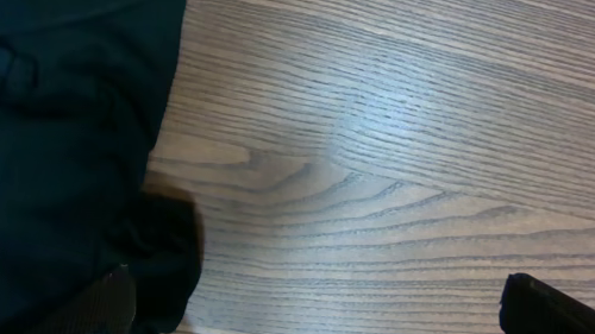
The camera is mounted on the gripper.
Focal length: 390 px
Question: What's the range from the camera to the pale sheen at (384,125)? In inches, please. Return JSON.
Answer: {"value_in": 9.8}

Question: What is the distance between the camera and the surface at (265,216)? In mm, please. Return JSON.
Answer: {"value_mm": 255}

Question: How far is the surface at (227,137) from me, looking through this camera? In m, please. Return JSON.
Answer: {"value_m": 0.245}

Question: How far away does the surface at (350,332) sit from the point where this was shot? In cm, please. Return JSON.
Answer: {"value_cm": 27.0}

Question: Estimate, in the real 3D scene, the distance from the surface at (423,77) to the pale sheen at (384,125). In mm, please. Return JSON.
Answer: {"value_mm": 40}

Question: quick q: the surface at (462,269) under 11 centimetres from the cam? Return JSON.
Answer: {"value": false}

